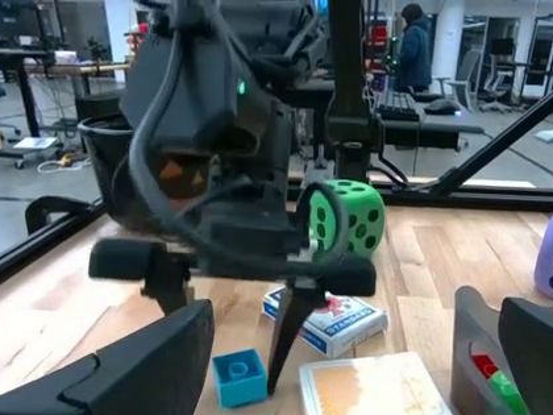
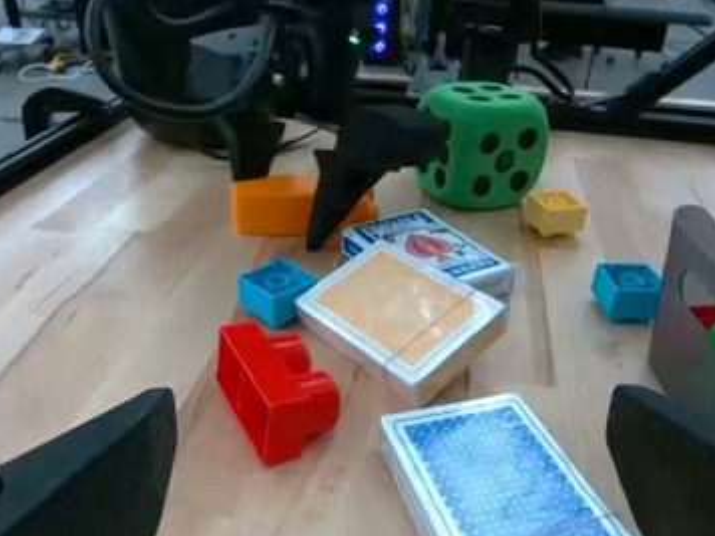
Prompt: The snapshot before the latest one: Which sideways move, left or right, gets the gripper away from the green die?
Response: left

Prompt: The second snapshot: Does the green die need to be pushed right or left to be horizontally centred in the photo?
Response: left

